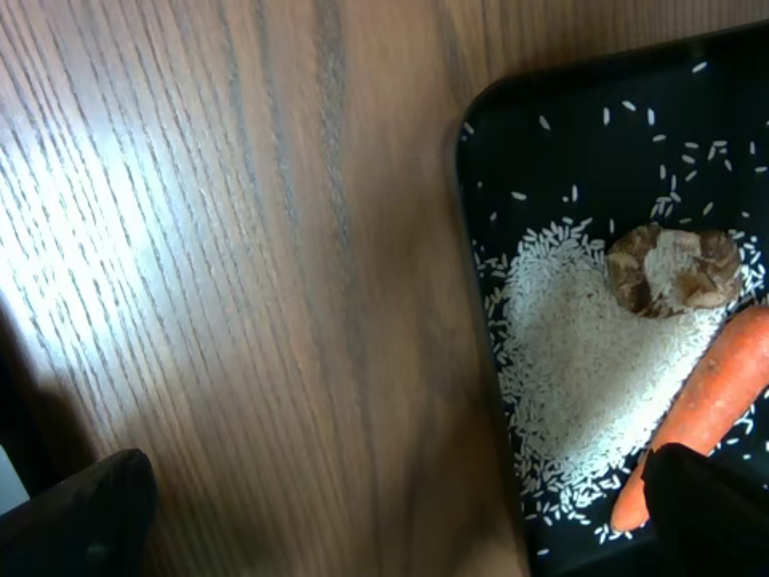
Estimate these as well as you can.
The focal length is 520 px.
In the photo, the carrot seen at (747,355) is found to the right of the gripper.
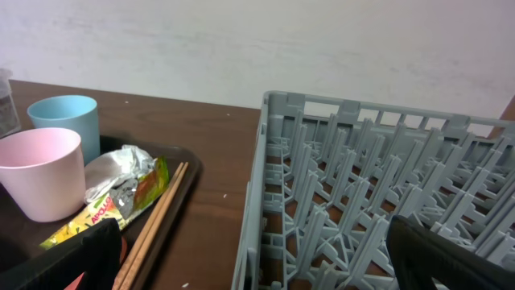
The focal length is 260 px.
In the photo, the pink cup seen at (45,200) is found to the left of the gripper.
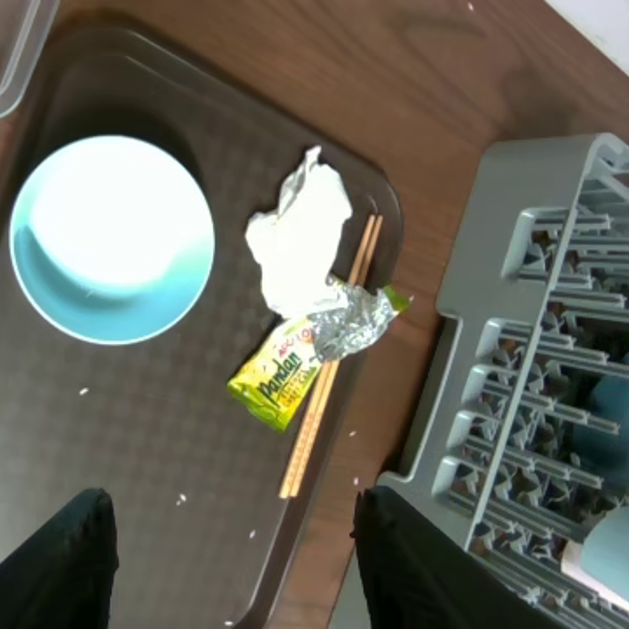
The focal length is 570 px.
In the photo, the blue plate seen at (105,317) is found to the left of the gripper.
